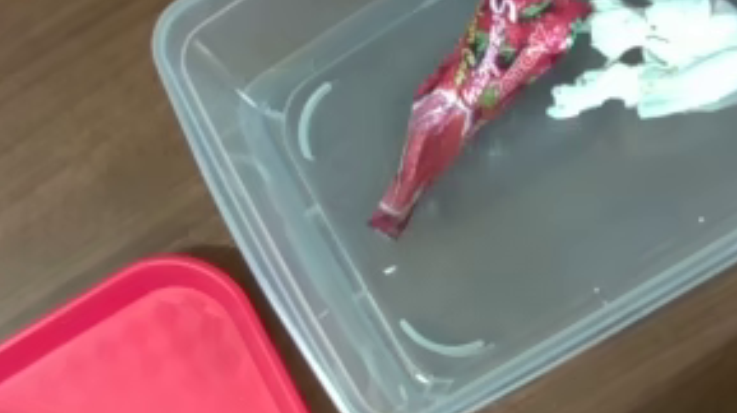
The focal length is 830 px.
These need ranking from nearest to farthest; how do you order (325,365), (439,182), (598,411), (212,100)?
1. (325,365)
2. (212,100)
3. (598,411)
4. (439,182)

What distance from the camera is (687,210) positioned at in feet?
1.183

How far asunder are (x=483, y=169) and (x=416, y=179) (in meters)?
0.033

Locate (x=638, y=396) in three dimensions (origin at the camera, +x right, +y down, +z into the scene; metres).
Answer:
(0.117, 0.082, 0.356)

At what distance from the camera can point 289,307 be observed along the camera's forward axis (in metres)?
0.290

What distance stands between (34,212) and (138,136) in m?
0.068

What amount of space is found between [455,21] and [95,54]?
0.192 metres

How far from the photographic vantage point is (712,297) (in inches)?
14.04

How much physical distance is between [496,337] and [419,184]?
0.076 metres

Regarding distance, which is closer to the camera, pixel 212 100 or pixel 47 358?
pixel 212 100

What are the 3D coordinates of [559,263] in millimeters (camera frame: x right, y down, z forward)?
(86, 26, 368)

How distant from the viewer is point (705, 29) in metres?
0.342

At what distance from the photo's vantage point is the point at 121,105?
433 mm

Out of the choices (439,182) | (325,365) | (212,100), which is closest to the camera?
(325,365)

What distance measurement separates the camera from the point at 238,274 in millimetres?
403

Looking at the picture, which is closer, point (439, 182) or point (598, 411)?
point (598, 411)

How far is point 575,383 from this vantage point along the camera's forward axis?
362 millimetres

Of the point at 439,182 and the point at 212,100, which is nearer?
the point at 212,100

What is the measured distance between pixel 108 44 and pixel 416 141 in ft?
0.595

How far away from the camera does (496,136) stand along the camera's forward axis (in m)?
0.384

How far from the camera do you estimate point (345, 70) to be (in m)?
0.406

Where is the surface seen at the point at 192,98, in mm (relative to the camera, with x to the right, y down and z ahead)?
(-66, -41, 312)

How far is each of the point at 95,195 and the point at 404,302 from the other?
17.0 cm
